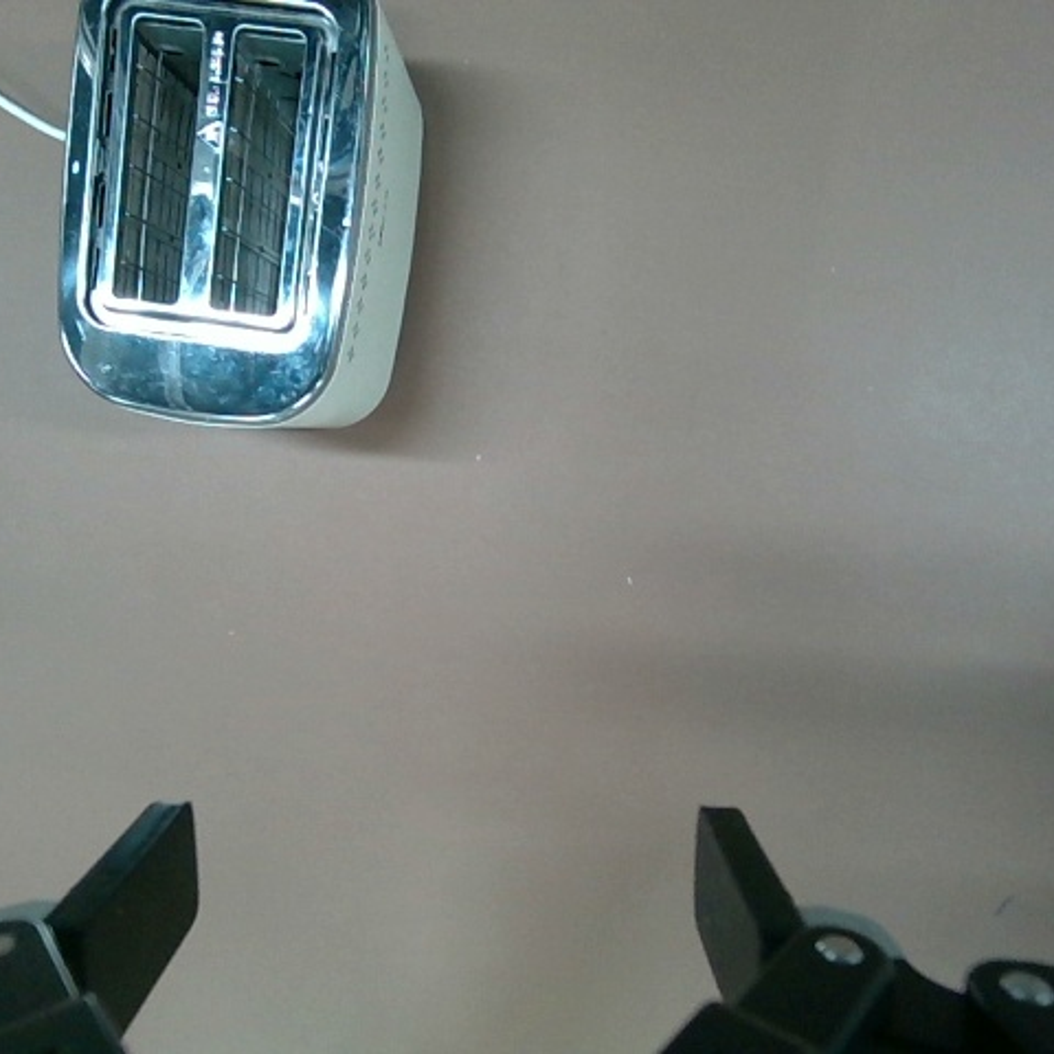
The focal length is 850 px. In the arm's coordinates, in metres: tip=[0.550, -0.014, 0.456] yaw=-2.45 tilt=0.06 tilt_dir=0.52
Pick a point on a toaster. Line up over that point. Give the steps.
Toaster: at (244, 137)
Where the gripper would land: (525, 572)
Offset right in the picture ≈ -0.140 m
Offset up in the picture ≈ 0.255 m
Picture right, in the arm's axes = (cos(yaw), sin(yaw)) = (cos(-2.45), sin(-2.45)) = (-0.770, -0.638)
Picture up, in the arm's axes = (-sin(yaw), cos(yaw)) = (0.638, -0.770)
Move = offset right × picture right + offset up × picture up = -0.140 × (-0.770, -0.638) + 0.255 × (0.638, -0.770) = (0.270, -0.107) m
Goal = tip + move = (0.550, -0.014) + (0.270, -0.107) = (0.820, -0.121) m
Length of the move = √(0.270² + (-0.107)²) = 0.290 m
Already lined up (within 0.02 m)? 0.290 ≥ 0.02, so no
